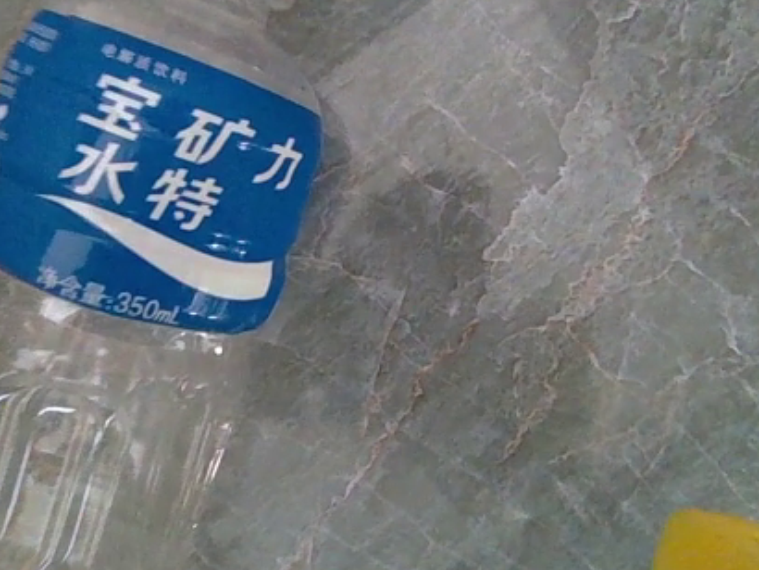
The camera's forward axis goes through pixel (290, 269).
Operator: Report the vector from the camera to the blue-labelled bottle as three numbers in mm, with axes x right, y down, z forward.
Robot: -25, -13, 123
